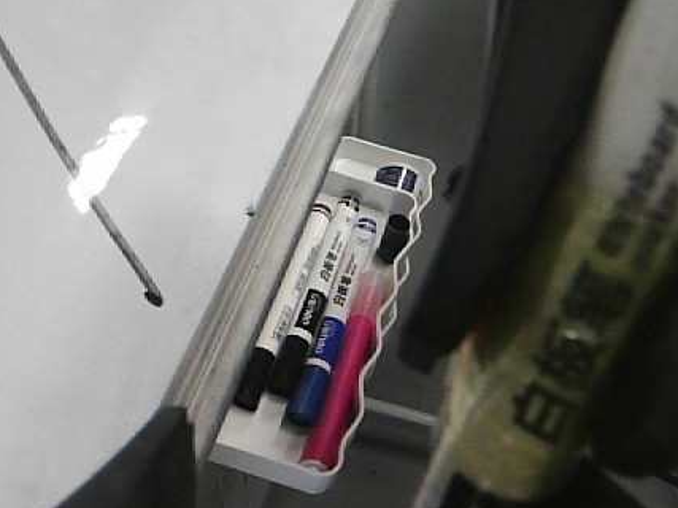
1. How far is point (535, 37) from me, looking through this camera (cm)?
7.8 cm from the camera.
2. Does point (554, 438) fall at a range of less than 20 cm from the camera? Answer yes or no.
yes
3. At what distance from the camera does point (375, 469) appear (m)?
1.074 m.
